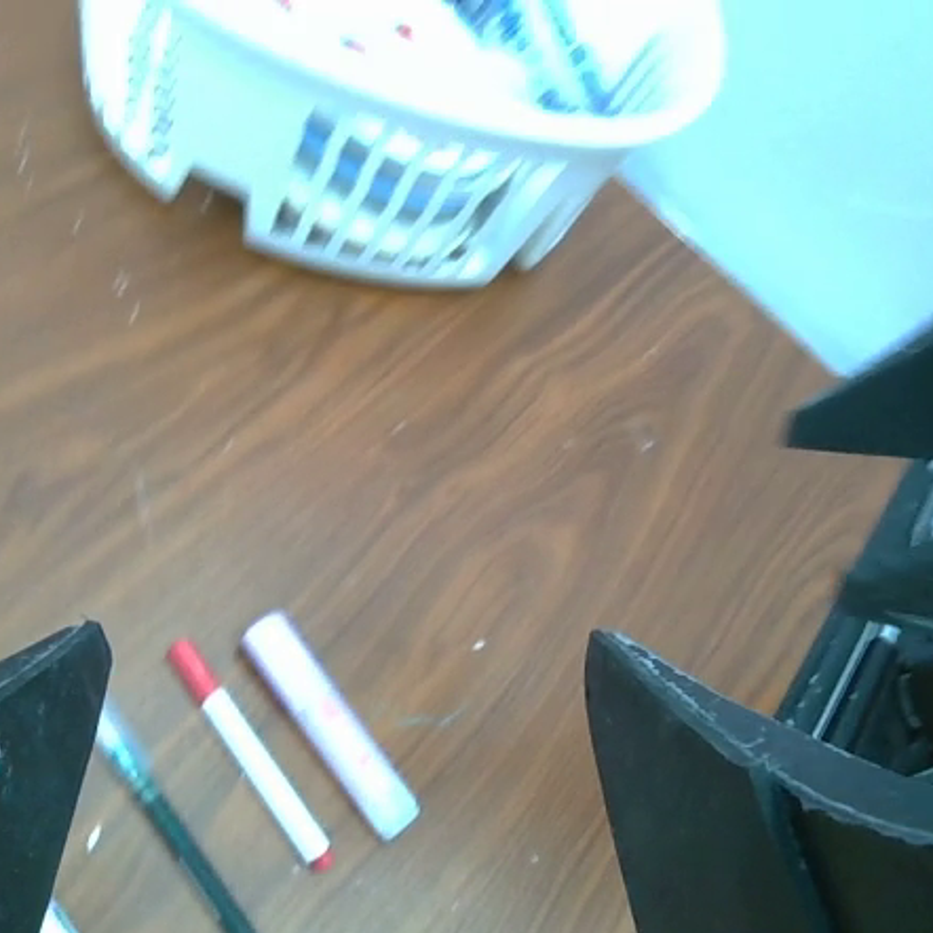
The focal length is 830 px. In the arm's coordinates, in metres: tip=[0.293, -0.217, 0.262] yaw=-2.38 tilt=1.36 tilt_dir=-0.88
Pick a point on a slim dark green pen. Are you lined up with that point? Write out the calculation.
Slim dark green pen: pixel (117, 744)
Going straight down, the gripper lands at: (185, 832)
Error right in the picture ~ -0.033 m
Error up in the picture ~ 0.036 m
Picture right, in the arm's axes = (cos(yaw), sin(yaw)) = (cos(-2.38), sin(-2.38)) = (-0.724, -0.690)
Picture up, in the arm's axes = (-sin(yaw), cos(yaw)) = (0.690, -0.724)
Move = error right * picture right + error up * picture up = -0.033 * (-0.724, -0.690) + 0.036 * (0.690, -0.724) = (0.049, -0.003) m
Goal = tip + move = (0.293, -0.217) + (0.049, -0.003) = (0.342, -0.220) m
Length of the move = sqrt(0.049**2 + (-0.003)**2) = 0.049 m
Lined up (within 0.02 m)? 0.049 >= 0.02, so no
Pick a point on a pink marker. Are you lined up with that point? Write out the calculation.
Pink marker: pixel (258, 765)
Going straight down, the gripper lands at: (185, 832)
Error right in the picture ~ 0.029 m
Error up in the picture ~ 0.030 m
Picture right, in the arm's axes = (cos(yaw), sin(yaw)) = (cos(-2.38), sin(-2.38)) = (-0.724, -0.690)
Picture up, in the arm's axes = (-sin(yaw), cos(yaw)) = (0.690, -0.724)
Move = error right * picture right + error up * picture up = 0.029 * (-0.724, -0.690) + 0.030 * (0.690, -0.724) = (0.000, -0.042) m
Goal = tip + move = (0.293, -0.217) + (0.000, -0.042) = (0.293, -0.259) m
Length of the move = sqrt(0.000**2 + (-0.042)**2) = 0.042 m
Lined up (within 0.02 m)? 0.042 >= 0.02, so no
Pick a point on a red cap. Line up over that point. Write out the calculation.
Red cap: pixel (184, 655)
Going straight down, the gripper lands at: (185, 832)
Error right in the picture ~ -0.009 m
Error up in the picture ~ 0.078 m
Picture right, in the arm's axes = (cos(yaw), sin(yaw)) = (cos(-2.38), sin(-2.38)) = (-0.724, -0.690)
Picture up, in the arm's axes = (-sin(yaw), cos(yaw)) = (0.690, -0.724)
Move = error right * picture right + error up * picture up = -0.009 * (-0.724, -0.690) + 0.078 * (0.690, -0.724) = (0.060, -0.050) m
Goal = tip + move = (0.293, -0.217) + (0.060, -0.050) = (0.353, -0.267) m
Length of the move = sqrt(0.060**2 + (-0.050)**2) = 0.078 m
Already lined up (within 0.02 m)? 0.078 >= 0.02, so no
